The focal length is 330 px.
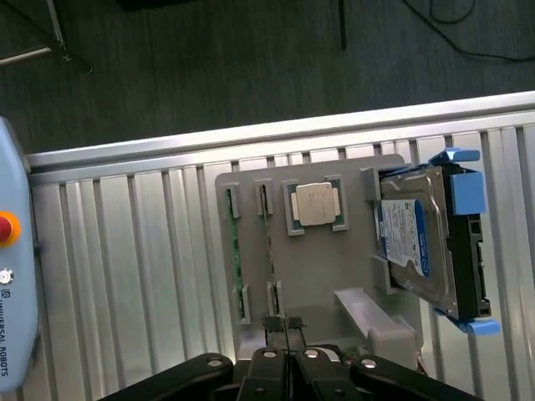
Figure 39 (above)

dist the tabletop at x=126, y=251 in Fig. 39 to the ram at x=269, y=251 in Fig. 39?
Approximately 0.161 meters.

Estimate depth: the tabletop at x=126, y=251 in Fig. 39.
I'd estimate 0.369 meters.

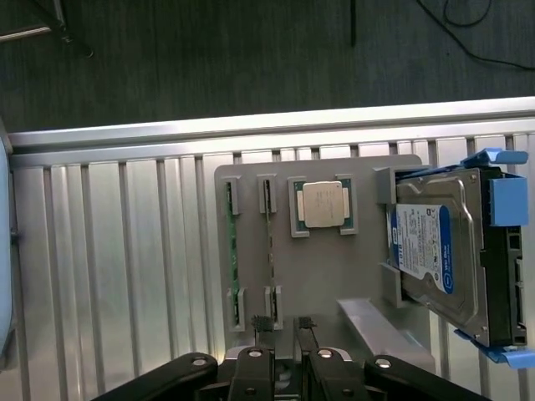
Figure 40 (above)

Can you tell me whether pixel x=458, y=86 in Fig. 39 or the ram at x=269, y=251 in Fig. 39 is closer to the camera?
It looks like the ram at x=269, y=251 in Fig. 39 is nearer.

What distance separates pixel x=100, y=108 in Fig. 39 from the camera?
About 1.210 meters.

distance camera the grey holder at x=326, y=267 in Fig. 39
About 0.358 meters from the camera.

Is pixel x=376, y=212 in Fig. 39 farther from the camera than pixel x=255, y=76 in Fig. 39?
No

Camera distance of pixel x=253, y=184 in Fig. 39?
0.361 meters.

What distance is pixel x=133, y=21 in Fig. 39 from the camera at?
I'd say 1.223 meters.

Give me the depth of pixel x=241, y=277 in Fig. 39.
Somewhere near 0.355 meters.

